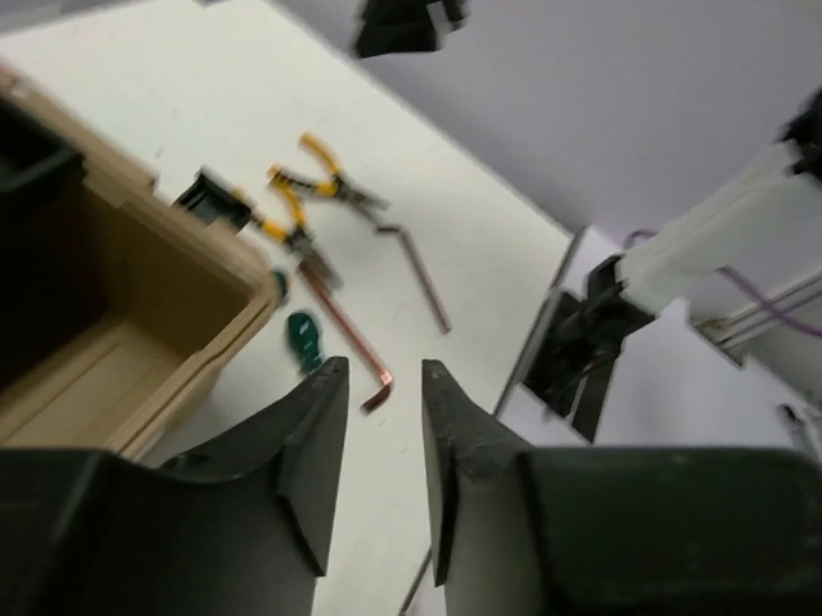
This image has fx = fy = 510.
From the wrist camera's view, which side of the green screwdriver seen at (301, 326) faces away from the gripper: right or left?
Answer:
left
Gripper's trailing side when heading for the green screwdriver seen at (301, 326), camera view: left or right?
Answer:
right
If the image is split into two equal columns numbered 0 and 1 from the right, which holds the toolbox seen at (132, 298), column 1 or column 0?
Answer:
column 1
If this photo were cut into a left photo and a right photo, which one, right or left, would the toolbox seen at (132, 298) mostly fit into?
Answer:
left
